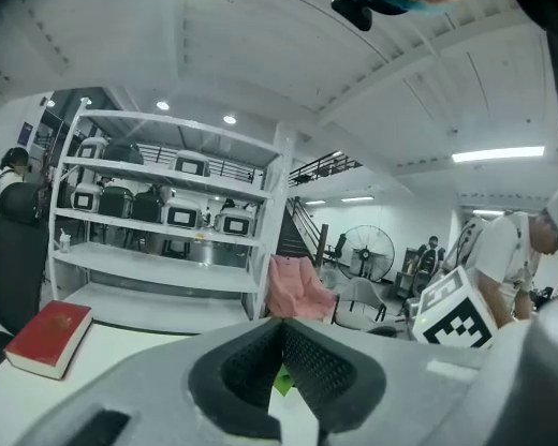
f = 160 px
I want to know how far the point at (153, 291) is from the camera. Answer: 159.8 cm
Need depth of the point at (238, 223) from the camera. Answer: 150.7 cm
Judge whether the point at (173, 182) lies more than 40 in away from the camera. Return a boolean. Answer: true
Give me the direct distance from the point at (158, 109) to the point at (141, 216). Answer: 466.4 cm
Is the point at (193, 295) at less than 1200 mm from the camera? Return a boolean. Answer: false
